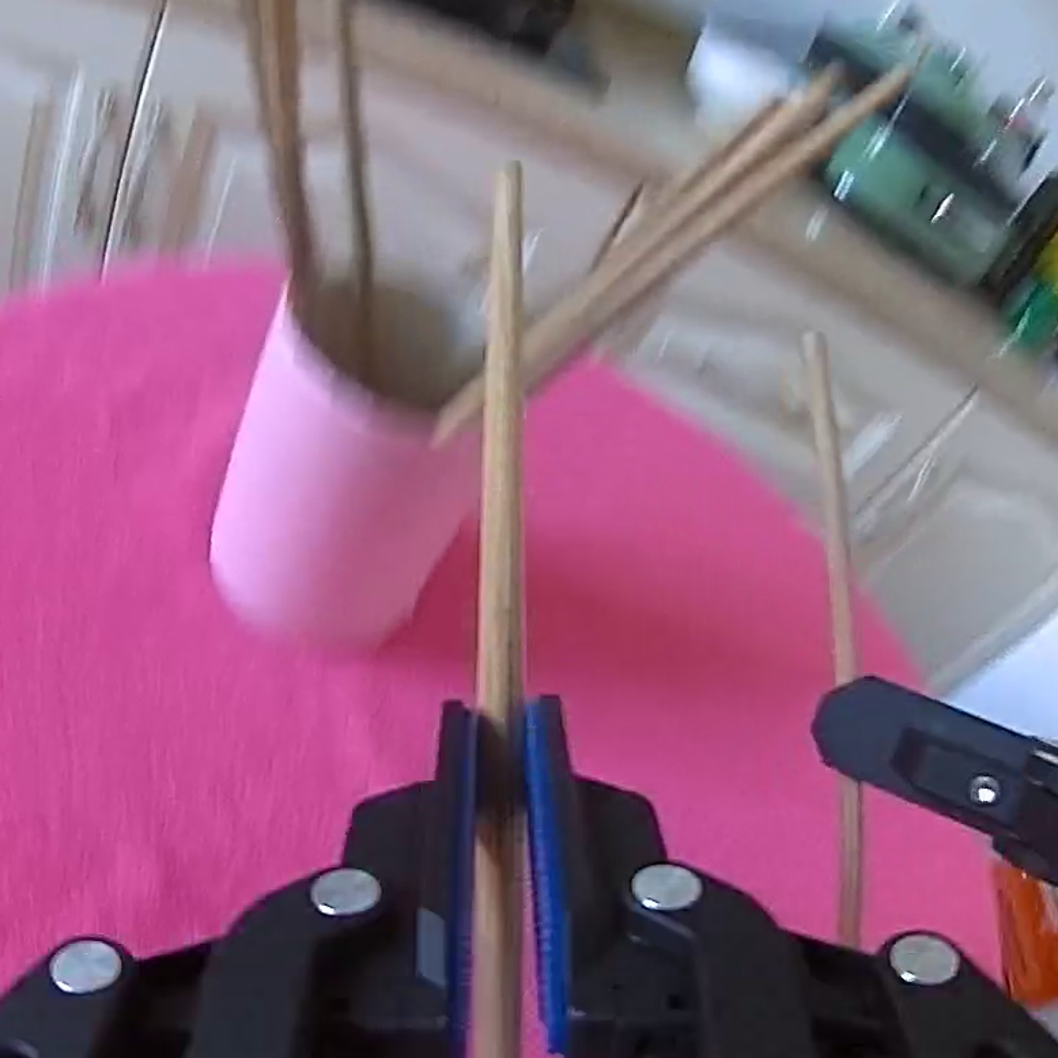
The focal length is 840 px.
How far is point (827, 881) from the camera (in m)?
0.307
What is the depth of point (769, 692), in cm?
36.9
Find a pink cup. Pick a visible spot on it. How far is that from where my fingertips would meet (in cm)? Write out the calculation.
Where the fingertips would meet: at (489, 733), depth ≈ 13.1 cm
Pink cup: at (335, 517), depth ≈ 25.2 cm
Forward = object depth − fingertip depth = 25.2 − 13.1 = 12.1 cm
Right of the fingertips ≈ -4.7 cm
Down from the fingertips ≈ -3.4 cm
Straight-line distance = √(forward² + right² + down²) = √(12.1² + (-4.7)² + (-3.4)²) = 13.4 cm
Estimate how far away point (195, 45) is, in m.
0.537
